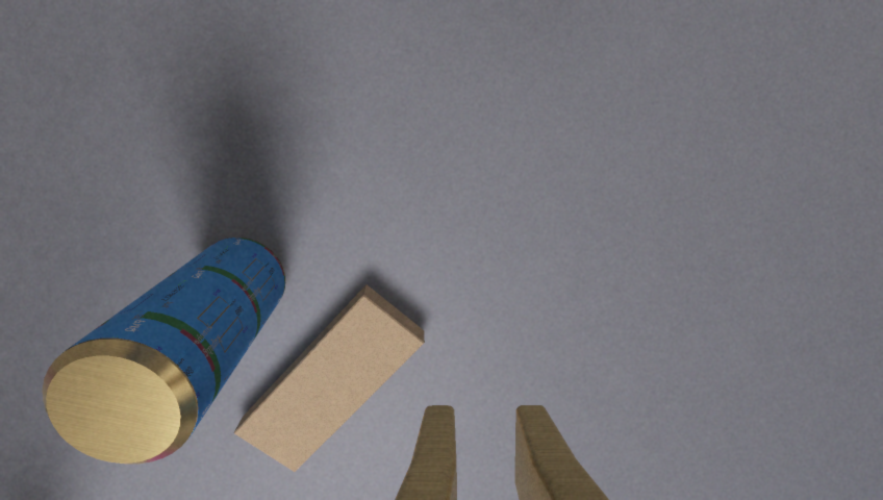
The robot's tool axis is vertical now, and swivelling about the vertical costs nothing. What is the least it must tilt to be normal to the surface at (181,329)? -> 90 deg.
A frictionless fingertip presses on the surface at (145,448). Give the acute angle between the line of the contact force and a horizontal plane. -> 90 deg.
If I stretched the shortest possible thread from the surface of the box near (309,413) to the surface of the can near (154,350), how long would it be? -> 3.4 centimeters.
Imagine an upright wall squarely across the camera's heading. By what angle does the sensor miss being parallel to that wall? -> 72 deg.
